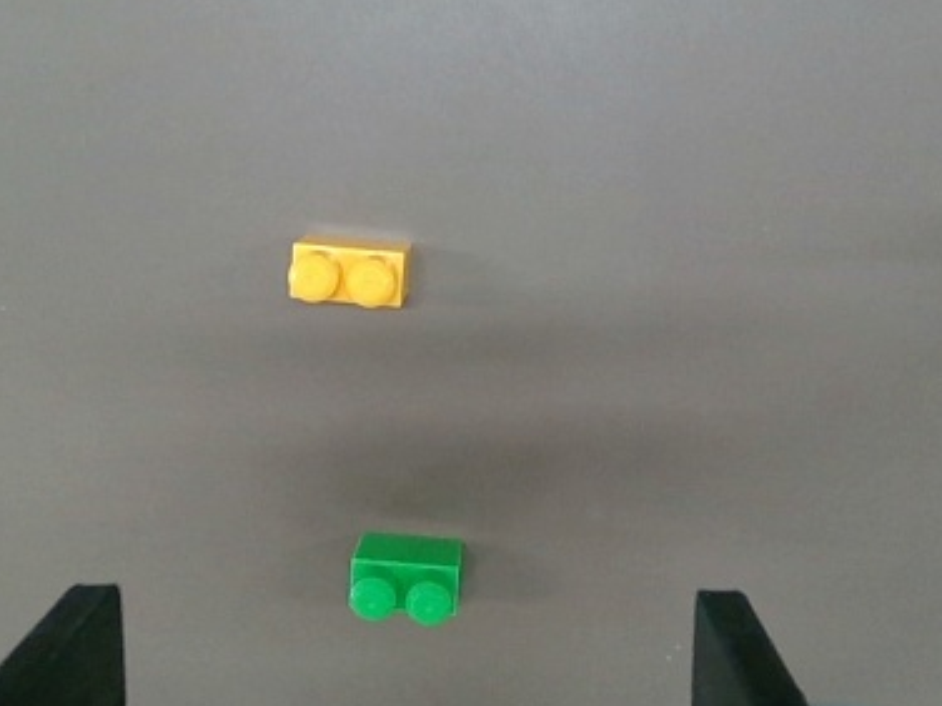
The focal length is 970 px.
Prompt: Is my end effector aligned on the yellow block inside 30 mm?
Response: No

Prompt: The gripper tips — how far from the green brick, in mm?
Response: 417

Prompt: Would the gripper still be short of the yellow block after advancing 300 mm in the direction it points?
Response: Yes

